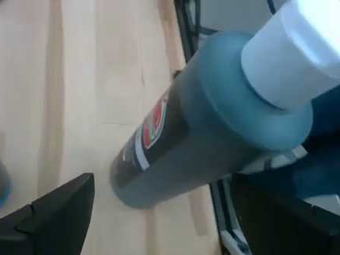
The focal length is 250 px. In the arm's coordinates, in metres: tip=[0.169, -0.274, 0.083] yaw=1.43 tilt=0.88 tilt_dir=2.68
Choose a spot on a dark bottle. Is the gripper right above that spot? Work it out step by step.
Dark bottle: pixel (206, 132)
Spot straight below the gripper: (115, 219)
Error right in the picture ≈ -0.001 m
Error up in the picture ≈ 0.009 m
Picture right, in the arm's axes = (cos(yaw), sin(yaw)) = (cos(1.43), sin(1.43)) = (0.140, 0.990)
Picture up, in the arm's axes = (-sin(yaw), cos(yaw)) = (-0.990, 0.140)
Move = error right × picture right + error up × picture up = -0.001 × (0.140, 0.990) + 0.009 × (-0.990, 0.140) = (-0.009, 0.000) m
Goal = tip + move = (0.169, -0.274) + (-0.009, 0.000) = (0.160, -0.274) m
Length of the move = √((-0.009)² + 0.000²) = 0.009 m
Lined up (within 0.02 m)? 0.009 < 0.02, so yes
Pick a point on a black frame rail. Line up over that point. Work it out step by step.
Black frame rail: pixel (230, 231)
Spot straight below the gripper: (115, 219)
Error right in the picture ≈ 0.102 m
Error up in the picture ≈ -0.005 m
Picture right, in the arm's axes = (cos(yaw), sin(yaw)) = (cos(1.43), sin(1.43)) = (0.140, 0.990)
Picture up, in the arm's axes = (-sin(yaw), cos(yaw)) = (-0.990, 0.140)
Move = error right × picture right + error up × picture up = 0.102 × (0.140, 0.990) + (-0.005) × (-0.990, 0.140) = (0.019, 0.100) m
Goal = tip + move = (0.169, -0.274) + (0.019, 0.100) = (0.188, -0.174) m
Length of the move = √(0.019² + 0.100²) = 0.102 m
Lined up before moving (within 0.02 m)? 0.102 ≥ 0.02, so no
